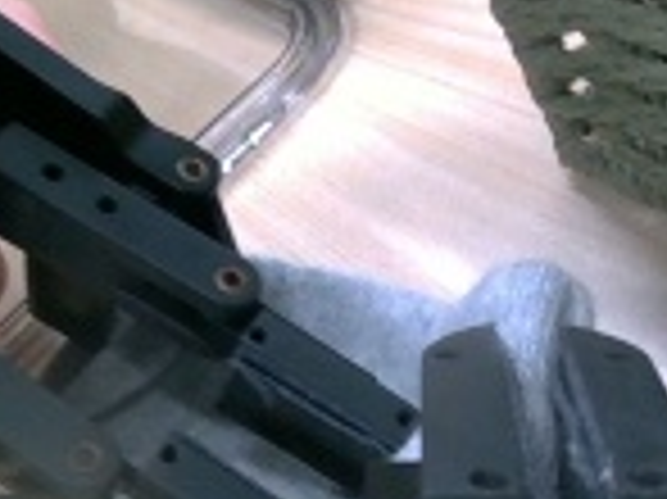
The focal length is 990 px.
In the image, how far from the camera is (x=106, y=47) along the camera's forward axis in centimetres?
33.6

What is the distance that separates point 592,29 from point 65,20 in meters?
0.248

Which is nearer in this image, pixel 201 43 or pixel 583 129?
pixel 583 129

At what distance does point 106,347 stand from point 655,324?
0.103 metres

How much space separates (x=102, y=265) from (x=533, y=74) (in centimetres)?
8.5

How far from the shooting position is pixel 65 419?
0.471 ft

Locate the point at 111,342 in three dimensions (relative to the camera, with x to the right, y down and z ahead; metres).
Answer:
(-0.041, 0.018, 0.191)

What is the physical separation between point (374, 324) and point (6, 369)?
0.223 ft

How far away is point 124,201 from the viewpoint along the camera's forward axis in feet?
0.552

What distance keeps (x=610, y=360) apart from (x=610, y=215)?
105 millimetres

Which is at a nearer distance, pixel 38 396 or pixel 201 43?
pixel 38 396

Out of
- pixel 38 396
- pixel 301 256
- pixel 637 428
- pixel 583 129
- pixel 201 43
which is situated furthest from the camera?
pixel 201 43

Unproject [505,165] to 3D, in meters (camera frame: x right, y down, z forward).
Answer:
(0.038, -0.018, 0.214)

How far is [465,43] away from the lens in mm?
248

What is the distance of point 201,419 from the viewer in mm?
173

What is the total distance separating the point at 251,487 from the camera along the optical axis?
0.478 ft

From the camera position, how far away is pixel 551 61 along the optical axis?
0.177m

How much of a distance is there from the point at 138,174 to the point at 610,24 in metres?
0.082

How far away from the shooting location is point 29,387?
0.145 metres

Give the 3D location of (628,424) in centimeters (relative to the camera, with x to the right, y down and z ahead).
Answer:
(2.5, 1.5, 8.0)

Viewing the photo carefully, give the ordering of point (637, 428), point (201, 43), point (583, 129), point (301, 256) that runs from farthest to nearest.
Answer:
point (201, 43)
point (301, 256)
point (583, 129)
point (637, 428)

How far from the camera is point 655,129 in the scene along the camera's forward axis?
0.166 m
